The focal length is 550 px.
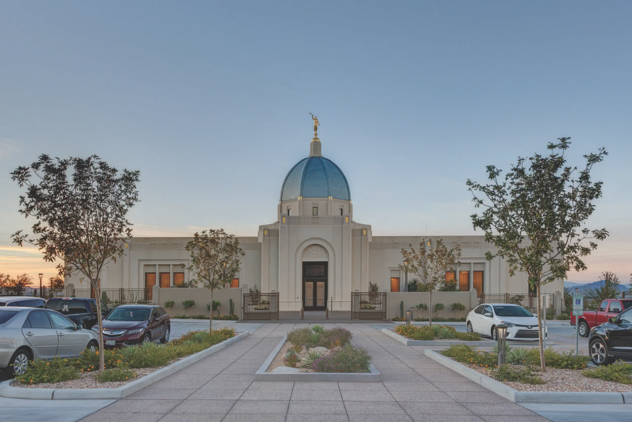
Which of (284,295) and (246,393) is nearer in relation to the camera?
(246,393)

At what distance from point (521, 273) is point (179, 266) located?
26863 mm

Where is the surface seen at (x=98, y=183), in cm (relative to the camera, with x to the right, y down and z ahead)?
(-450, -58, 1130)

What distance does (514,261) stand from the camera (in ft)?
39.5

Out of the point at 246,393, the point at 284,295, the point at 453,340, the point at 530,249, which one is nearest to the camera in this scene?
the point at 246,393

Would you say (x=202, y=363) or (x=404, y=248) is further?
(x=404, y=248)

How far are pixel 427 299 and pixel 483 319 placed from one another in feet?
43.2

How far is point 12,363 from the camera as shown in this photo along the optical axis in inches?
443

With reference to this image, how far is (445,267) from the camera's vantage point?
24594 millimetres

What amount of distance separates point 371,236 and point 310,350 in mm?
29076

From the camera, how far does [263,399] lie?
31.9ft

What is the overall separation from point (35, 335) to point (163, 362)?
9.29 feet

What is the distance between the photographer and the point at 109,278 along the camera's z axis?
144 feet

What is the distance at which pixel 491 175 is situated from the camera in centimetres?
1269

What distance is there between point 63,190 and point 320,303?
3092 centimetres

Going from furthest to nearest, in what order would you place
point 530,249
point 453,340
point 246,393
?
1. point 453,340
2. point 530,249
3. point 246,393

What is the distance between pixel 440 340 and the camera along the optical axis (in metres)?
19.0

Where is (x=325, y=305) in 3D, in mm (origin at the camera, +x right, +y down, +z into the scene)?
(708, 6994, 40219)

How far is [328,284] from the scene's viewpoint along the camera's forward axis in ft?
133

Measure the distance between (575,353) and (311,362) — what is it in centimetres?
904

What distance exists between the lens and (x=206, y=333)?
1845 centimetres

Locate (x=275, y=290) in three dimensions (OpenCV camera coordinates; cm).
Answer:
(-300, 591, 4078)
